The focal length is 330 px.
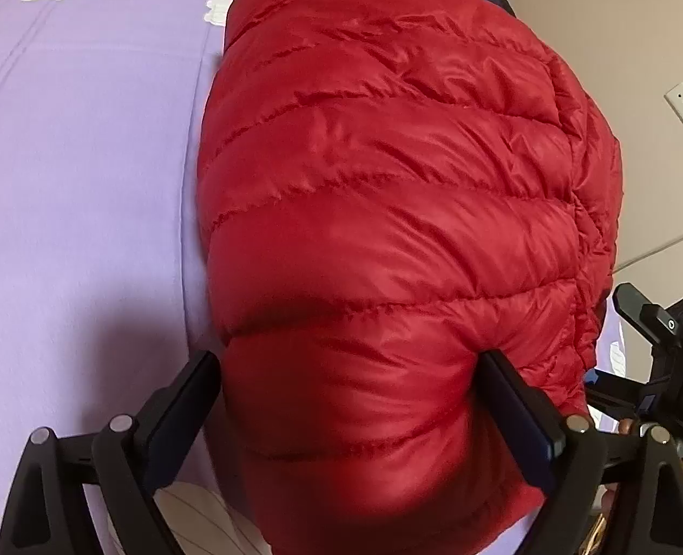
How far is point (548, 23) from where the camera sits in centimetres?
89.4

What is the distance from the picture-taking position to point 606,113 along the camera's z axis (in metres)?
0.808

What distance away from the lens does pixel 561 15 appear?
830mm

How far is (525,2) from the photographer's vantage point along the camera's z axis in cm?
94.2
